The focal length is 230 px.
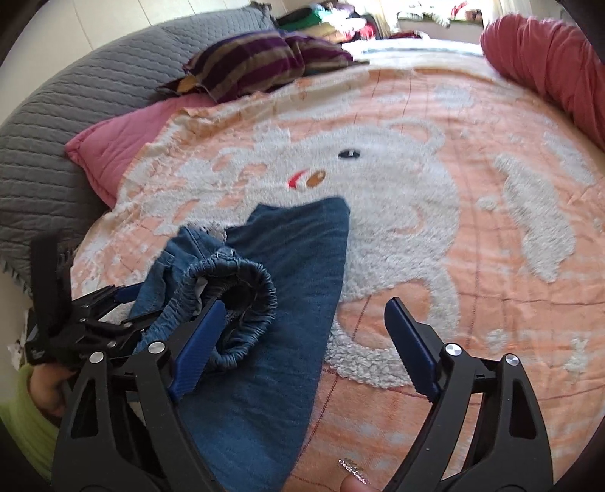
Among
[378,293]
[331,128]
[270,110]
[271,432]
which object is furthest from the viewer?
[270,110]

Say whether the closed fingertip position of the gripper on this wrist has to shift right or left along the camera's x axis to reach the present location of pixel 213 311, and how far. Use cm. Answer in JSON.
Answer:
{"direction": "left", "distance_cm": 4.3}

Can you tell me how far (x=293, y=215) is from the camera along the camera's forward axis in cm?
19.2

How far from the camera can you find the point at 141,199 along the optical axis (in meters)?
0.44

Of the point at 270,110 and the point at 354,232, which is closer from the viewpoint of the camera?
the point at 354,232

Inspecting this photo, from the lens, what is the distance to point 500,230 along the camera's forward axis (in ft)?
0.50

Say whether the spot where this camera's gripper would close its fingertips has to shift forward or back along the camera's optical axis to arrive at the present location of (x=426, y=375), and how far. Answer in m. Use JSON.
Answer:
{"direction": "back", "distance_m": 0.066}

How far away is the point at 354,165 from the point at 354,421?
26.0 cm

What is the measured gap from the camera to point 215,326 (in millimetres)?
99

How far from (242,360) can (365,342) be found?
0.272 feet

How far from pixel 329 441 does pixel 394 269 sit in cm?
12.9

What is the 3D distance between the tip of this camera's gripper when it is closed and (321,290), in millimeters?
29

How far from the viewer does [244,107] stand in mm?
507

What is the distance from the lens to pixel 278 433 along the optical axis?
0.10 meters

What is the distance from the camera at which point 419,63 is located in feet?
1.82

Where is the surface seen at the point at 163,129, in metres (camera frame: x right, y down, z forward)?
(-0.384, -0.312, 0.512)

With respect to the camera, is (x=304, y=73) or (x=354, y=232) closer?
(x=354, y=232)

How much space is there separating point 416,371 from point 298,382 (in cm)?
7.8

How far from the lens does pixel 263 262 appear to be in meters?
0.19

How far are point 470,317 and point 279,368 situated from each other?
0.13 m

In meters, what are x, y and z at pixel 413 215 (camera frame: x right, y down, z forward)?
(0.103, -0.024, 0.198)

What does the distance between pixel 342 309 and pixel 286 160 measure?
9.75 inches

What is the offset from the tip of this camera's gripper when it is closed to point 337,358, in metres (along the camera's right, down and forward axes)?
(0.022, 0.038, 0.006)

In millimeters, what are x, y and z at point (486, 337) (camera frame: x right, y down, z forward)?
(122, 63, 108)

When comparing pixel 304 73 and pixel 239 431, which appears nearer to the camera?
pixel 239 431

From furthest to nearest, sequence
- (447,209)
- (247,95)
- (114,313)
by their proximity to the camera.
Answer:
(247,95) → (114,313) → (447,209)

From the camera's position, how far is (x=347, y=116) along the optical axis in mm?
368
